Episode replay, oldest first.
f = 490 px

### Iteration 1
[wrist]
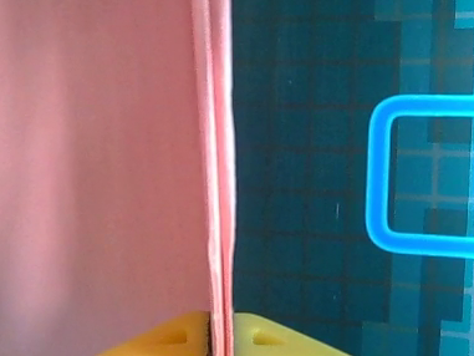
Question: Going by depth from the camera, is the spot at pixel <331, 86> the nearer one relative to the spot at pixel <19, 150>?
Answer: no

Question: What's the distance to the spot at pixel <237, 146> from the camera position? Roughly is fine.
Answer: 44 centimetres

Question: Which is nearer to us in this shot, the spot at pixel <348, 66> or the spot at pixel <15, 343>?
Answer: the spot at pixel <15, 343>

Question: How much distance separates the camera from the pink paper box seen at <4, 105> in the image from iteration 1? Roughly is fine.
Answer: 13 centimetres


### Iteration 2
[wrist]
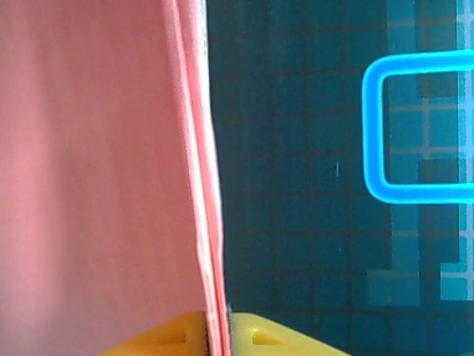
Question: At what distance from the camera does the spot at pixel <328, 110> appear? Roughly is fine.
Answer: 45 centimetres

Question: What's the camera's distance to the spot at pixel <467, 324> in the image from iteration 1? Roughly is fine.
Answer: 41 centimetres

